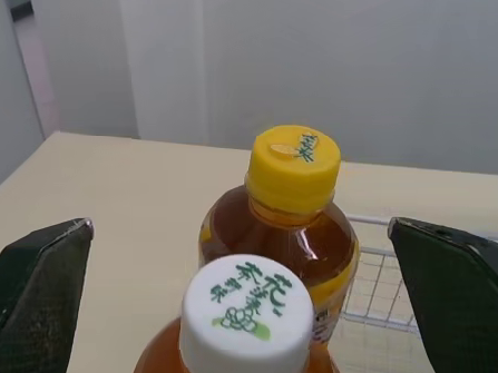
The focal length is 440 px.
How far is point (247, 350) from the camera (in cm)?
7.1
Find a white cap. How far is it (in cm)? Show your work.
Position in the image: (249, 312)
Endpoints: (182, 322), (310, 336)
Span in pixels = √((310 - 182)² + (336 - 322)²) = 129 px
True span ≈ 2.2 cm
Depth = focal length · true span / span in pixels = 440 · 2.2 / 129 = 7.5 cm
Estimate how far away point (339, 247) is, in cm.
14.7
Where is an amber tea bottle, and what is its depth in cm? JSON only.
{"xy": [283, 217], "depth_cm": 14.0}
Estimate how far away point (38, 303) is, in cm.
7.0
